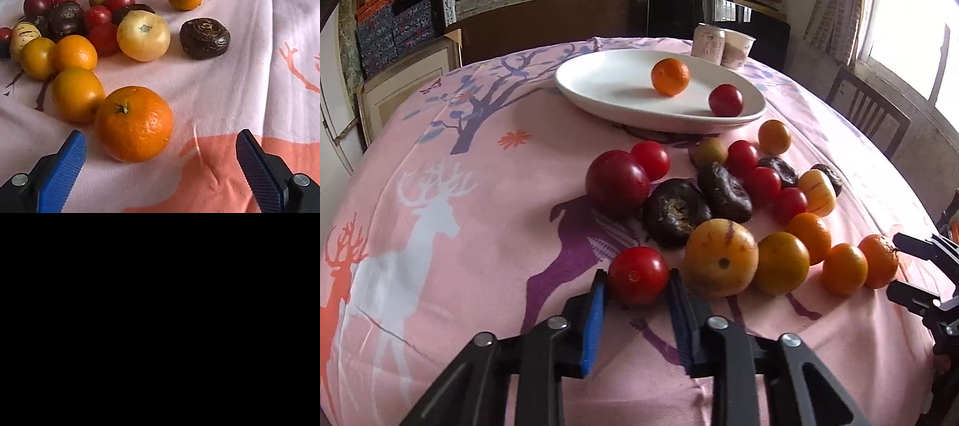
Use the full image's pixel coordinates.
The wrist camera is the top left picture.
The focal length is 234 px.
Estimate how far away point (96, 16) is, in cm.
20.7
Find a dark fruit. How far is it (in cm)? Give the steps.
Location: (204, 38)
Endpoints: (179, 38), (230, 38)
Size in the image = 230 - 179 = 51 px
True size ≈ 4.2 cm
Depth = focal length · true size / size in the image = 234 · 4.2 / 51 = 19.3 cm
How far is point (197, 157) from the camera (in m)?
0.128
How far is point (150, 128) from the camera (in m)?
0.115
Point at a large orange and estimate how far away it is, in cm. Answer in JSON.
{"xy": [135, 123], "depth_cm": 11.3}
